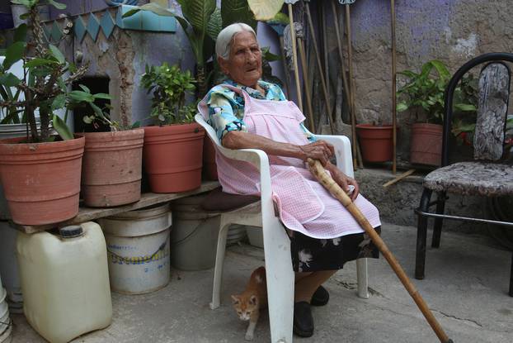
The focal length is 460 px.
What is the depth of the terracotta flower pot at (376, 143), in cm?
350.8
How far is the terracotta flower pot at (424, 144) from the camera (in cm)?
322.3
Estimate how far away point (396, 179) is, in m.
3.312
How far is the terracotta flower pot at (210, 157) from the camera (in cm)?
272.3
